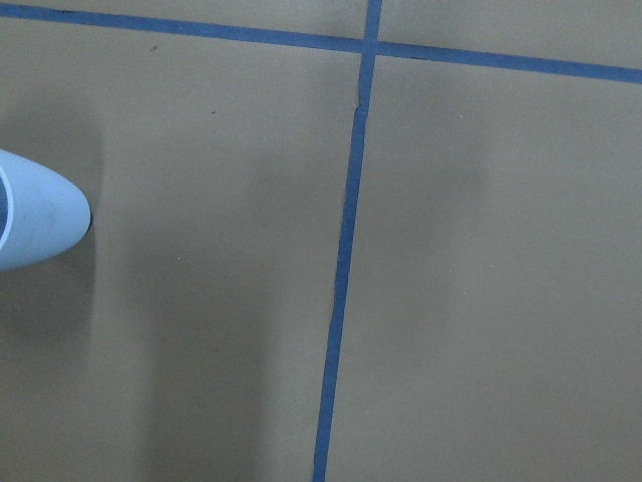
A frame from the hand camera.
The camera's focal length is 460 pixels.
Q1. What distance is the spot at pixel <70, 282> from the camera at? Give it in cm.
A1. Roughly 34.9 centimetres from the viewpoint.

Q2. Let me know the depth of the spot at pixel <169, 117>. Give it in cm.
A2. It's 34.5 centimetres away.

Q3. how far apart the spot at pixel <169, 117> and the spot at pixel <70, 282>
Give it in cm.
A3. Close to 14.4 centimetres.

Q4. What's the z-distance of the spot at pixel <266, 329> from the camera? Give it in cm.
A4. That's 34.7 centimetres.

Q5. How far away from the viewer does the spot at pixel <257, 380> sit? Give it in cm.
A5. About 34.8 centimetres.

